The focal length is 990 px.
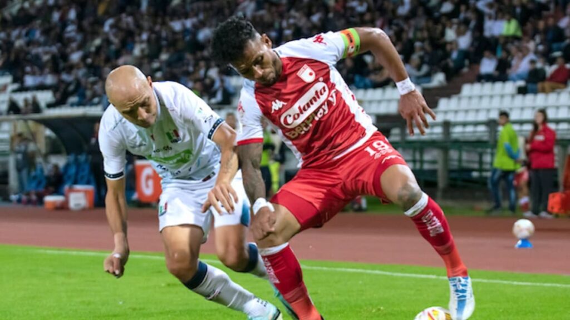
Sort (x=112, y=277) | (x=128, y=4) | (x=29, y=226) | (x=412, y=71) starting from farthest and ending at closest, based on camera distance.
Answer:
(x=128, y=4) > (x=412, y=71) > (x=29, y=226) > (x=112, y=277)

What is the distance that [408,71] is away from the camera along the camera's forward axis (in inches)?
986

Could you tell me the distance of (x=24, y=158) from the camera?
2759 centimetres

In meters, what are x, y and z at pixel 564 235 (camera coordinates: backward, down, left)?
(-15.43, 1.18, -4.35)

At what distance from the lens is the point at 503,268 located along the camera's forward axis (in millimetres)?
11477

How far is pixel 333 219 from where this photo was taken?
19969 millimetres

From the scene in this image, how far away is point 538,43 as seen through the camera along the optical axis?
23078mm

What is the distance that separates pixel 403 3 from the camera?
27094 mm

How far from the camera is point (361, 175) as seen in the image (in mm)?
6688

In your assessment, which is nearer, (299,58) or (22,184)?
(299,58)

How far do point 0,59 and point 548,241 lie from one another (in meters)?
30.1

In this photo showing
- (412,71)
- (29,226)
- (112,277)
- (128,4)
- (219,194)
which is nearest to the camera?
(219,194)

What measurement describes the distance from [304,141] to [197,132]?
829 millimetres

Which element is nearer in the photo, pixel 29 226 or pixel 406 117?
pixel 406 117

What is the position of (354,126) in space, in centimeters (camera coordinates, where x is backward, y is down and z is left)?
(-691, -23, -49)

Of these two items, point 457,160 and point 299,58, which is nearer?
point 299,58

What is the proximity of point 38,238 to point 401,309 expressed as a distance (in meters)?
10.5

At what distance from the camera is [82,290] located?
33.1ft

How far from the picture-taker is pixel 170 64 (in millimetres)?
31672

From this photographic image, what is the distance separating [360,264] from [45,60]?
27702 mm

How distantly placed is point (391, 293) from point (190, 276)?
2.80 metres

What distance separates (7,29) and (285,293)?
1460 inches

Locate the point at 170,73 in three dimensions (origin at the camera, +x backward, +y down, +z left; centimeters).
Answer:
(-3077, -268, 354)
